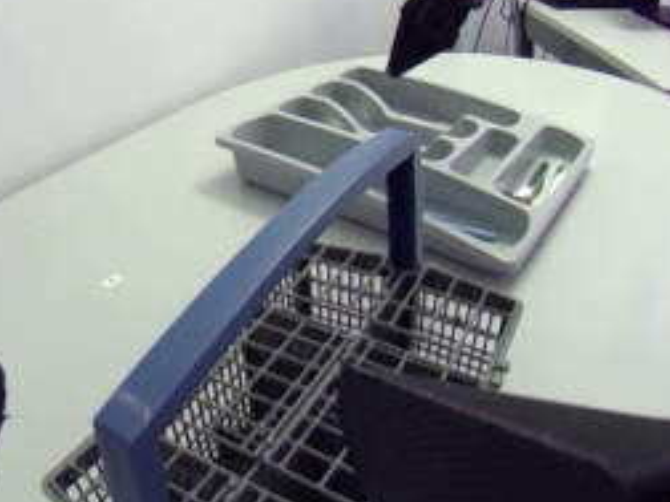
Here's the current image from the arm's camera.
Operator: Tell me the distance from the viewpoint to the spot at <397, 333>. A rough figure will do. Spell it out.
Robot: thirty-one centimetres
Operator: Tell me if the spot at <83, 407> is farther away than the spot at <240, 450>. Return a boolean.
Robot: true
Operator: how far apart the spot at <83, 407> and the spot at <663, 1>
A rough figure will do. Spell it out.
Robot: one hundred sixty-five centimetres
